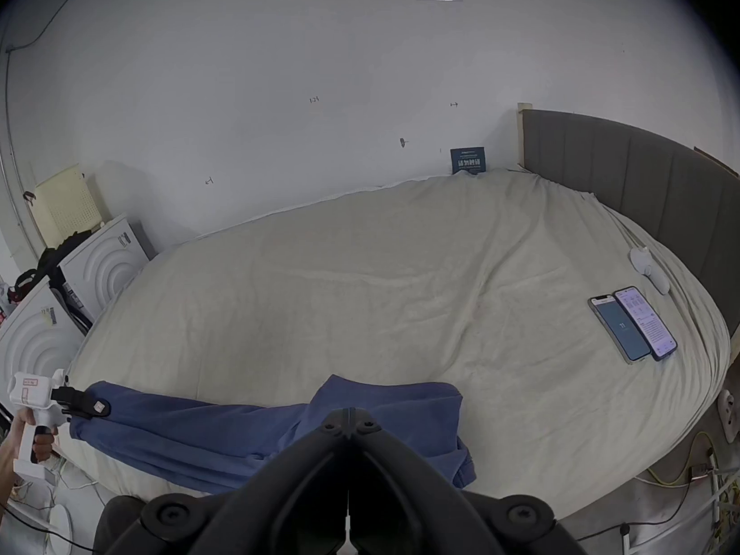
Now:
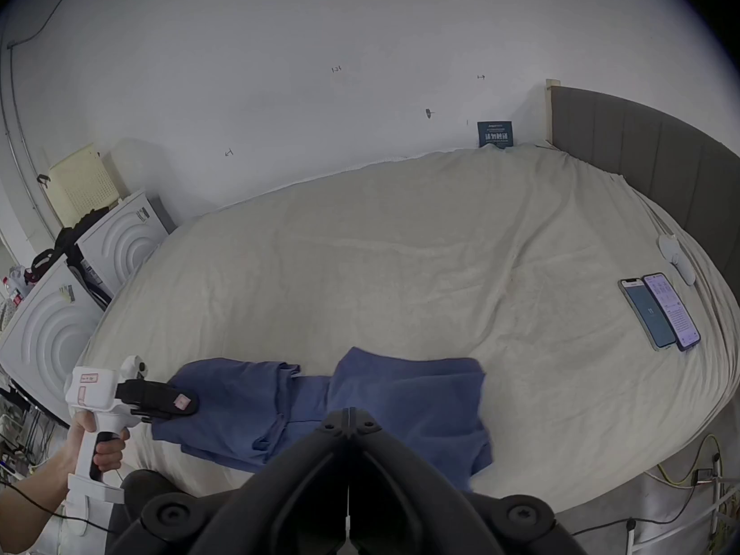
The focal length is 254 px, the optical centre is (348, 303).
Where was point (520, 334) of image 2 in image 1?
[486, 360]
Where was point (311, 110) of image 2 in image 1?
[289, 140]
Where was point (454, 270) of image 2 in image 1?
[422, 300]
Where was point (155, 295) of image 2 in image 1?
[135, 323]
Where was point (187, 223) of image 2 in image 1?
[167, 250]
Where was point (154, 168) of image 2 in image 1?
[136, 193]
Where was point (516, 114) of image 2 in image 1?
[489, 139]
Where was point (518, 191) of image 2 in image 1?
[488, 217]
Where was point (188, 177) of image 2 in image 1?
[169, 204]
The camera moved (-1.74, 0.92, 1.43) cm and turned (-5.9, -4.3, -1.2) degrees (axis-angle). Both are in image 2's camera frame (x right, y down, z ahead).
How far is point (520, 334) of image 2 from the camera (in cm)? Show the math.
In image 1: (486, 360)
Lens distortion: too large to triangulate
Depth by eye ≈ 28.5 cm
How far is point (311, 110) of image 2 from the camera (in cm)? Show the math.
In image 1: (289, 140)
Lens distortion: too large to triangulate
Depth by eye ≈ 91.4 cm
